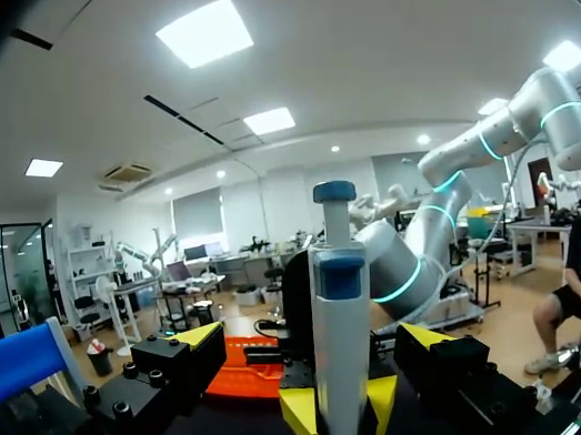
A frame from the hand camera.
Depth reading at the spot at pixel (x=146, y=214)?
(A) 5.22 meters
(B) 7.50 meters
(A) 5.22 meters

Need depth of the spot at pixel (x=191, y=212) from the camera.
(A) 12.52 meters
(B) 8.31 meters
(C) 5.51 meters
(C) 5.51 meters

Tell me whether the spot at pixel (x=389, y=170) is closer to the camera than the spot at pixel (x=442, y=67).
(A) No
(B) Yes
(A) No

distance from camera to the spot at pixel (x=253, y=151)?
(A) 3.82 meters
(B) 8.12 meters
(A) 3.82 meters

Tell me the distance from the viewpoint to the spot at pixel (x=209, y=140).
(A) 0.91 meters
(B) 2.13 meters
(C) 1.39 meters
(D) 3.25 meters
(D) 3.25 meters

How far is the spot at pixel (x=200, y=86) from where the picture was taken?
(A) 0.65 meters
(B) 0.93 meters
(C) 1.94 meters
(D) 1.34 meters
(C) 1.94 meters

